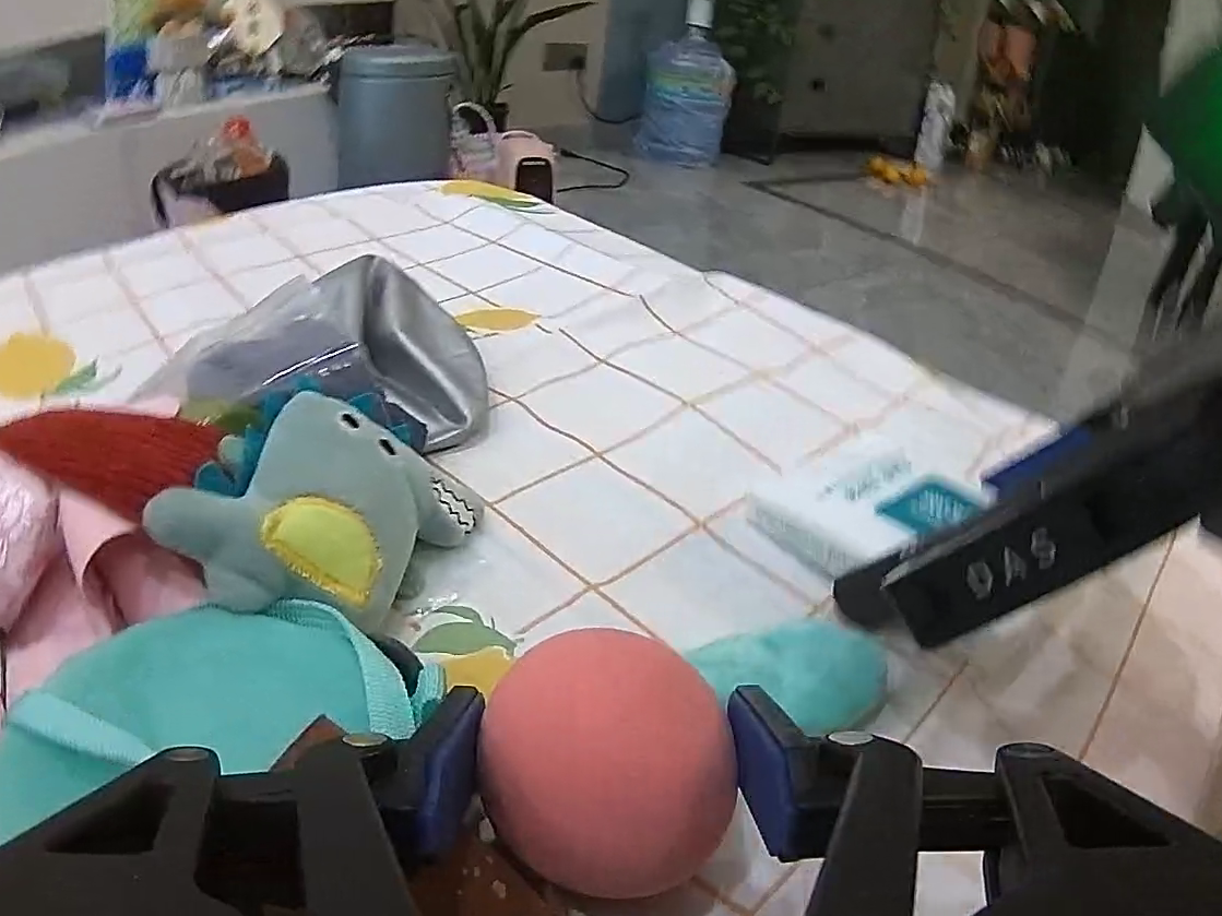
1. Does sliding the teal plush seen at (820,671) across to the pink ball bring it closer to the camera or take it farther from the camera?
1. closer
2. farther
1. closer
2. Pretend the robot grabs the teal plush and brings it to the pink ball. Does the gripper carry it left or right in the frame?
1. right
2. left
2. left
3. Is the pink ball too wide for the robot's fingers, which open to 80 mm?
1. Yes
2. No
2. No
